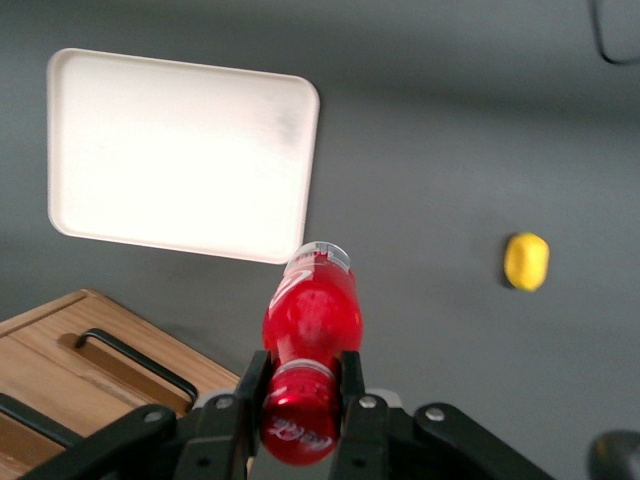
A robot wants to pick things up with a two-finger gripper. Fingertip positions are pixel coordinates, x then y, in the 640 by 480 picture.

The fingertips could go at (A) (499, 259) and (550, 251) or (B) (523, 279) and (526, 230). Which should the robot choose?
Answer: A

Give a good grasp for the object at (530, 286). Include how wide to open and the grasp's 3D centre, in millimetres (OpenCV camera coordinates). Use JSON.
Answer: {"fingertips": [[519, 290], [531, 230]], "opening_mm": 90, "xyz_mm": [290, 29, 552]}

